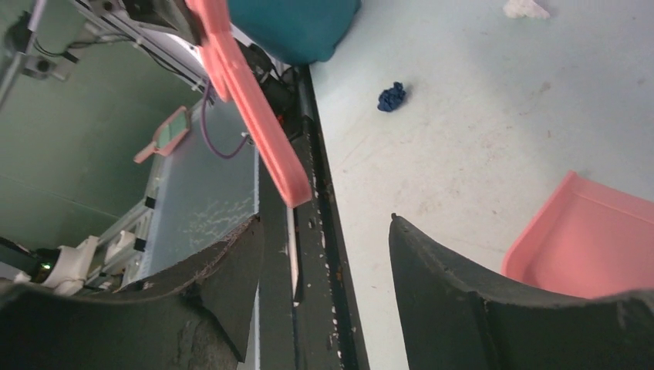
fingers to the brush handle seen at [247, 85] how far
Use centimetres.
6.9

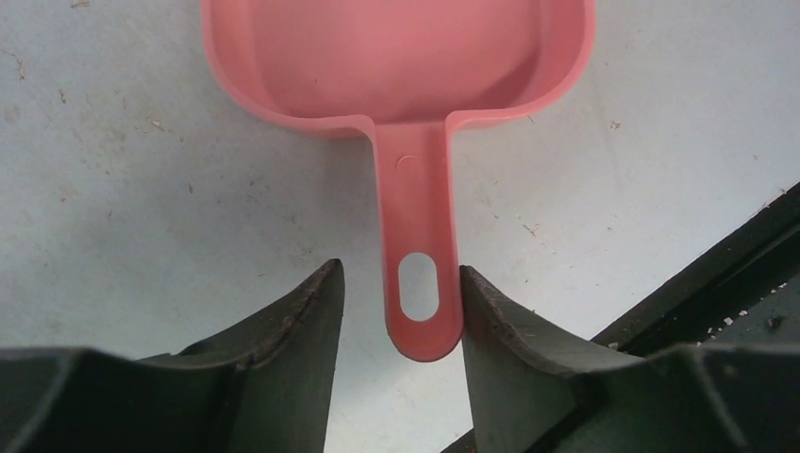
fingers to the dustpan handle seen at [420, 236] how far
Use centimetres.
2.6

